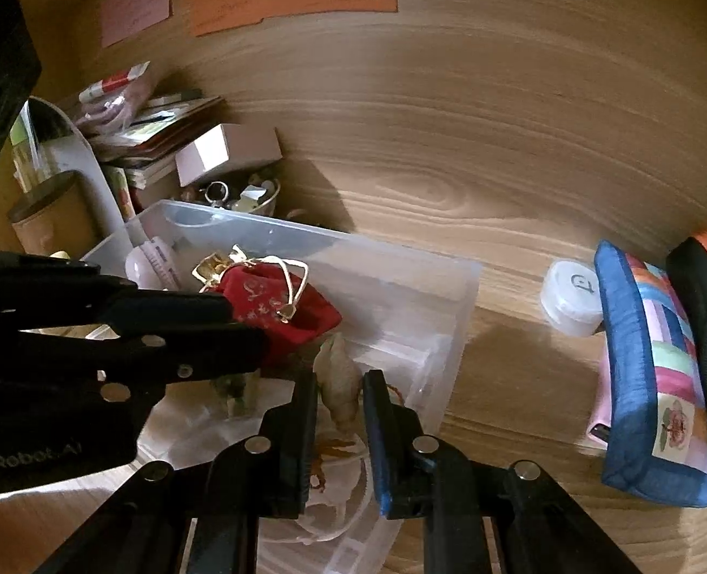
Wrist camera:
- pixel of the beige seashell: column 339, row 378
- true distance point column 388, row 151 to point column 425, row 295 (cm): 14.0
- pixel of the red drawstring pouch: column 282, row 308
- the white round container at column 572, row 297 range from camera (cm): 22.0
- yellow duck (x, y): not in this picture
